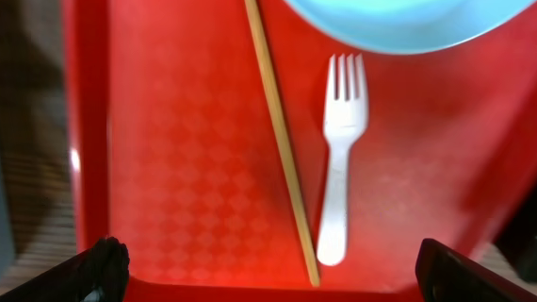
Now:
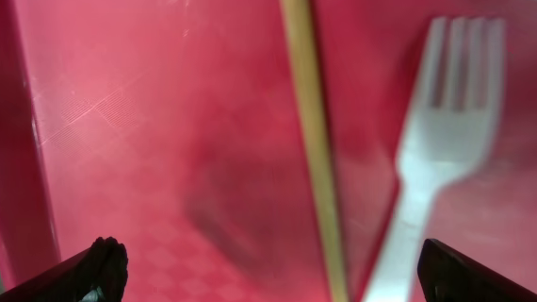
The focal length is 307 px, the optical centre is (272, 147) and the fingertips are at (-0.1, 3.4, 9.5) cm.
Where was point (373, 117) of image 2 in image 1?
[308, 109]
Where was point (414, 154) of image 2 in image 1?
[331, 125]
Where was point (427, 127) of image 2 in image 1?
[334, 110]
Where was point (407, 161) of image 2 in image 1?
[328, 130]
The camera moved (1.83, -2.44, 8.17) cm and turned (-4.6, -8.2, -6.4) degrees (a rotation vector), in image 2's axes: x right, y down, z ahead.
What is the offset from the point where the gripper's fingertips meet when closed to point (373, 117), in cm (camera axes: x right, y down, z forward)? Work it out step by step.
Same point in image 1: (308, 109)
Lens distortion: small
With the camera's turn undone = (308, 109) rotated by (4.6, 8.2, 6.4) degrees = (360, 89)
Disparity in y = 89 - 117 = -28 px
Pixels from centre = 89 - 147 = -58 px
Depth = (focal length * move down - pixels from centre * move ahead) / disparity = (307 * (-2.44) - (-58) * 8.17) / (-28) = (-749.08 - (-473.86)) / (-28) = -275.22 / (-28) = 9.8 cm
Right of the camera = (x - centre x) * depth / focal length = (373 - 272) * 9.8 / 307 = 3.2 cm
Down from the camera = (y - centre y) * depth / focal length = (117 - 147) * 9.8 / 307 = -1.0 cm
From the fingertips = (right, down, depth) - fingertips = (3.2, -1.0, 9.8) - (-0.1, 3.4, 9.5) = (3.3, -4.4, 0.3) cm
Would the fingertips close on that exact spot? no
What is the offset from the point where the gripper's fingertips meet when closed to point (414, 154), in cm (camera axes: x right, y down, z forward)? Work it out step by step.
Same point in image 1: (331, 125)
Lens distortion: small
With the camera's turn undone = (331, 125) rotated by (4.6, 8.2, 6.4) degrees = (382, 108)
Disparity in y = 108 - 154 = -46 px
Pixels from centre = 108 - 147 = -39 px
Depth = (focal length * move down - pixels from centre * move ahead) / disparity = (307 * (-2.44) - (-39) * 8.17) / (-46) = (-749.08 - (-318.63)) / (-46) = -430.45 / (-46) = 9.4 cm
Right of the camera = (x - centre x) * depth / focal length = (414 - 272) * 9.4 / 307 = 4.3 cm
Down from the camera = (y - centre y) * depth / focal length = (154 - 147) * 9.4 / 307 = 0.2 cm
From the fingertips = (right, down, depth) - fingertips = (4.3, 0.2, 9.4) - (-0.1, 3.4, 9.5) = (4.4, -3.2, -0.1) cm
Would the fingertips close on that exact spot? no
